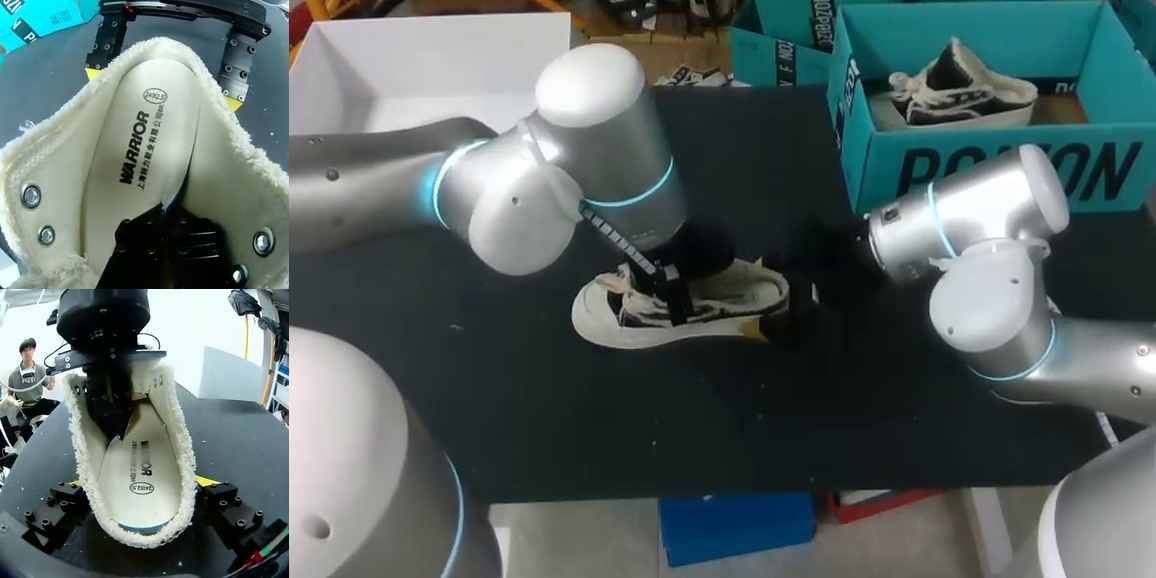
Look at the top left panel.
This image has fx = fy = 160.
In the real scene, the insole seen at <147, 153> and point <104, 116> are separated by 4.1 cm, point to point.
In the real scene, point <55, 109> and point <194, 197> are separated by 16.7 cm, point to point.
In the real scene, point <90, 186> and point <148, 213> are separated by 4.7 cm, point to point.
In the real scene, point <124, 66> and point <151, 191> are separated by 9.4 cm, point to point.
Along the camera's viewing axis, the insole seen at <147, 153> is 11.2 cm out.
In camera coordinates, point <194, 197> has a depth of 9.9 cm.
